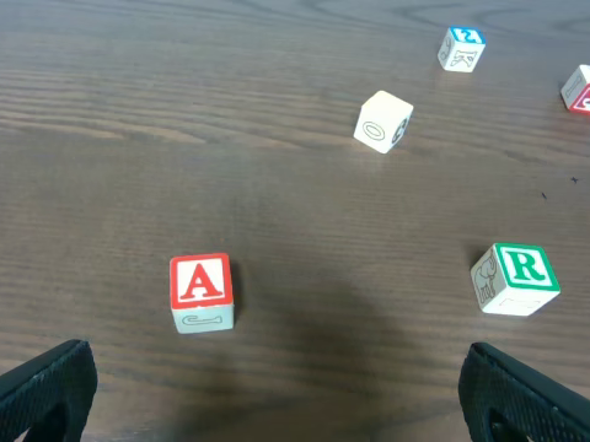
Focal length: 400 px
Prompt: How far back from the lens is the block at pixel (200,292)? Report lengths in cm. Use a full sentence.
Response: From the viewpoint of this photo, the block at pixel (200,292) is 19.0cm away.

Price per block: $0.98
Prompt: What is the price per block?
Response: $0.98 per block

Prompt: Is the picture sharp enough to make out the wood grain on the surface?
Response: Yes, the image is clear enough that the wood grain is easy to see.

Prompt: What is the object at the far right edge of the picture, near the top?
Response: It is a red and white block, partly cut off by the edge of the picture.

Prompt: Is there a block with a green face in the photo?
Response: Yes, there is.

